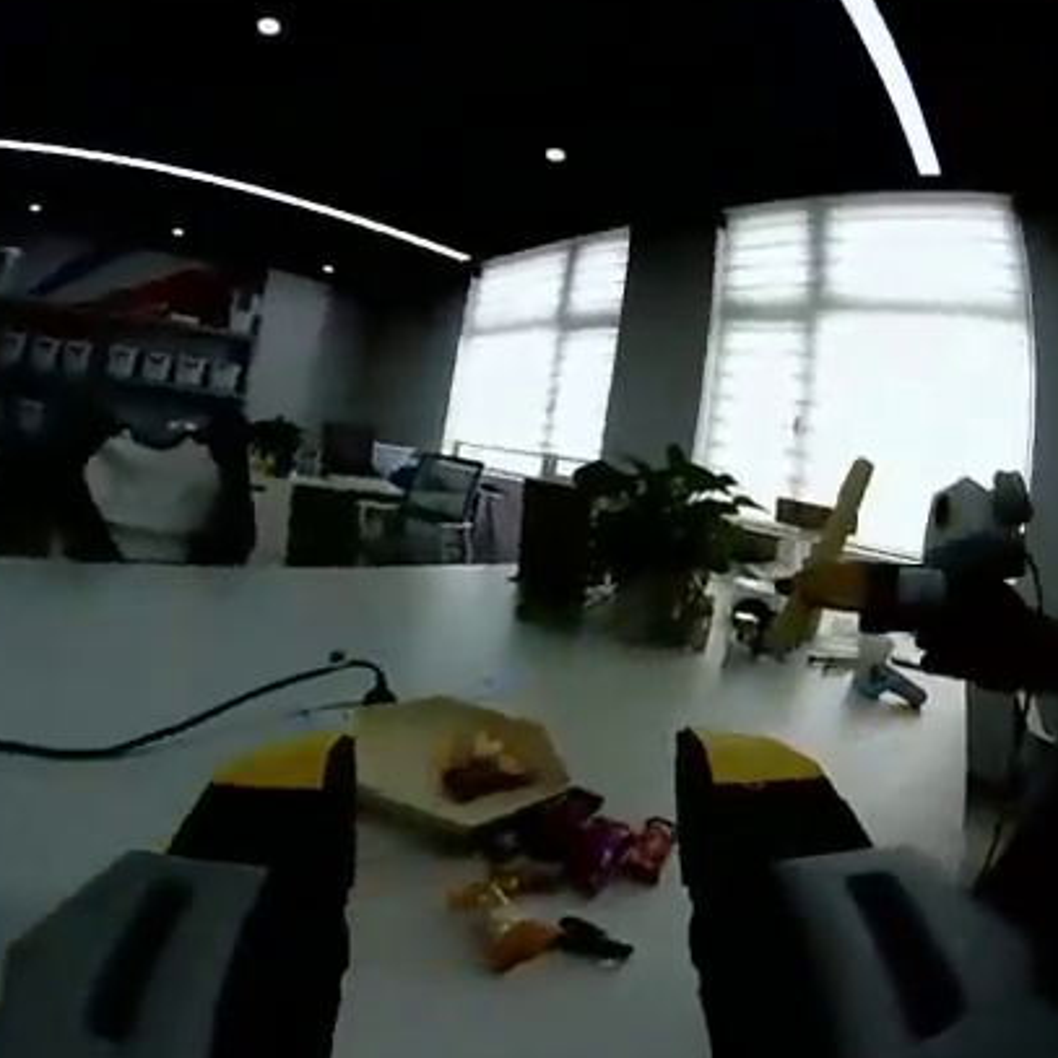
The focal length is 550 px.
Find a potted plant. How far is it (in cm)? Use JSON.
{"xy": [664, 539], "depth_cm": 100.5}
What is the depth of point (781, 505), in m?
1.81
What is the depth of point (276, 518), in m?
2.66
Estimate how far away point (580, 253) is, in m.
3.46
